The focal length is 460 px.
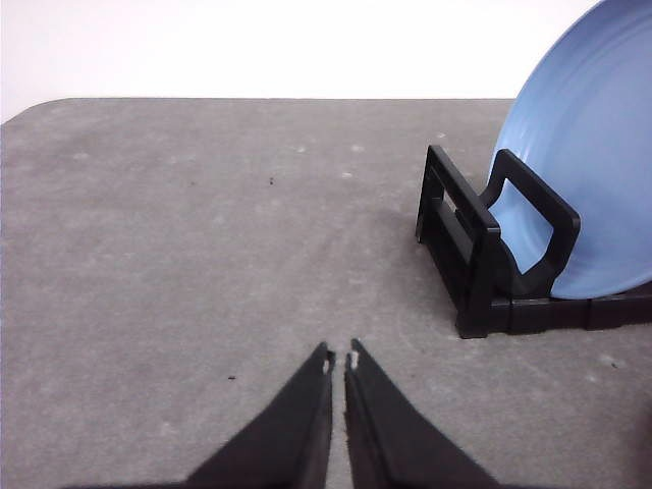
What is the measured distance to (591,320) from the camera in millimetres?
289

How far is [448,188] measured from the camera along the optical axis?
308mm

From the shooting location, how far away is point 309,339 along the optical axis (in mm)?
283

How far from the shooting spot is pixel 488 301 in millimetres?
275

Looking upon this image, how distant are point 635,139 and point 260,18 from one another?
517mm

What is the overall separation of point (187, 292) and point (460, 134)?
401 mm

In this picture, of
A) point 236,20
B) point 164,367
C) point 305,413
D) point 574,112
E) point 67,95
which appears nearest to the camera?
point 305,413

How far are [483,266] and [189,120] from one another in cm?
47.4

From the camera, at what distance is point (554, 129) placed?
0.353 metres

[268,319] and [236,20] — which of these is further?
[236,20]

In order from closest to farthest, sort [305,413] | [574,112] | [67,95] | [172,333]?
[305,413] < [172,333] < [574,112] < [67,95]

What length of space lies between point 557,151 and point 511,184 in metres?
0.044

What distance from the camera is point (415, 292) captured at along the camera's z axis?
0.322 metres

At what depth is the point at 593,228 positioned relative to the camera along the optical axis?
0.986ft

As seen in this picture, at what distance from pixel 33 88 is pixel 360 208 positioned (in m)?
0.564

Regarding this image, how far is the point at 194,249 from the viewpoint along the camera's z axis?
362 millimetres

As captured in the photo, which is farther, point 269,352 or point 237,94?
point 237,94

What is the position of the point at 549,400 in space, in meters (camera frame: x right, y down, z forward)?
(0.112, 0.084, 0.249)

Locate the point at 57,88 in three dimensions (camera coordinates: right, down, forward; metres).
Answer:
(-0.410, -0.227, 0.677)

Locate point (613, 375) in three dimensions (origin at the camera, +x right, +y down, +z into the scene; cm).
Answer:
(15.6, 7.5, 26.4)

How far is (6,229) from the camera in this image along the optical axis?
1.251ft

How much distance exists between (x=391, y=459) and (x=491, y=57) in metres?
0.712

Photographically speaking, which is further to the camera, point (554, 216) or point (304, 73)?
point (304, 73)
